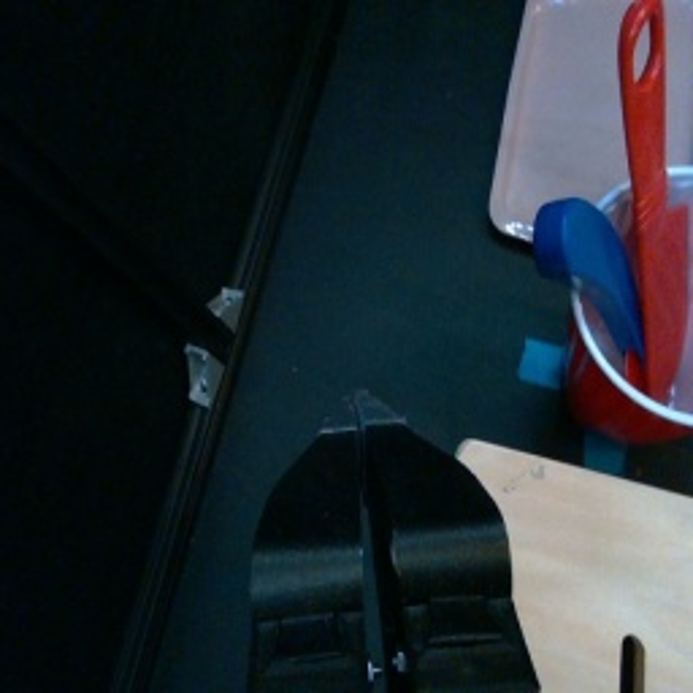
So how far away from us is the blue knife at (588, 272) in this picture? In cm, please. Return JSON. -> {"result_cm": 17.1}
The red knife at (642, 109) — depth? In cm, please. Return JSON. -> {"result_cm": 17.0}
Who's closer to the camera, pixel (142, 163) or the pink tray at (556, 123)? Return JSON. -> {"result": "pixel (142, 163)"}
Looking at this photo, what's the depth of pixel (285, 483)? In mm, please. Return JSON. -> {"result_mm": 89}
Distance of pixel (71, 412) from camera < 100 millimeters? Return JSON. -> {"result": false}
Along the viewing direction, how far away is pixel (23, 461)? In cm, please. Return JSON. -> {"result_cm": 22.2}
